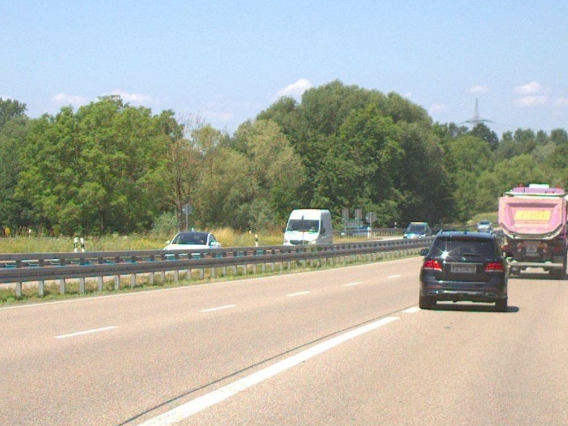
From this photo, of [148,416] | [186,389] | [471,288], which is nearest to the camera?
[148,416]

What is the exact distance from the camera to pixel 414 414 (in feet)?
57.6

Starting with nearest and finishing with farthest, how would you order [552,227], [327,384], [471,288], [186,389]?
[186,389]
[327,384]
[471,288]
[552,227]

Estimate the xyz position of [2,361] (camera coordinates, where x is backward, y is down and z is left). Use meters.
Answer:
(-22.87, 1.63, 3.12)

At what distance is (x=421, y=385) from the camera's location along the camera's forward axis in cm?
2071

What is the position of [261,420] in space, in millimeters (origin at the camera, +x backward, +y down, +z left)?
(-16441, 1638, 182)

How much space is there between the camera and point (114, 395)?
726 inches

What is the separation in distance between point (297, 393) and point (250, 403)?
1309mm

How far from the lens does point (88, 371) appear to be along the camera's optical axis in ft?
69.6

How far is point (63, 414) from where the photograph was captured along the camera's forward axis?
16398 mm

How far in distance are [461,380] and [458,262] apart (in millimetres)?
22330

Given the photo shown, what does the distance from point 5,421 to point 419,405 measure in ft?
14.5

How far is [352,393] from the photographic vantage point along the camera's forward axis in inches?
773

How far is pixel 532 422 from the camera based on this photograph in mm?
17174

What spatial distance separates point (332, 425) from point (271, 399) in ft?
7.65

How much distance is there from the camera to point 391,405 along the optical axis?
60.5 feet

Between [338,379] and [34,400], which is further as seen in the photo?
[338,379]

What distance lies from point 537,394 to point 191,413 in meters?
4.85

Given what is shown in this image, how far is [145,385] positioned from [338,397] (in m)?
1.93

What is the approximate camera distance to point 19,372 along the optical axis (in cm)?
2083

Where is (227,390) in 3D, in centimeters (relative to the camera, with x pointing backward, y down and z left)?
(-1949, 166, 53)

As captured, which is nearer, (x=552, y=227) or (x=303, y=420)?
(x=303, y=420)
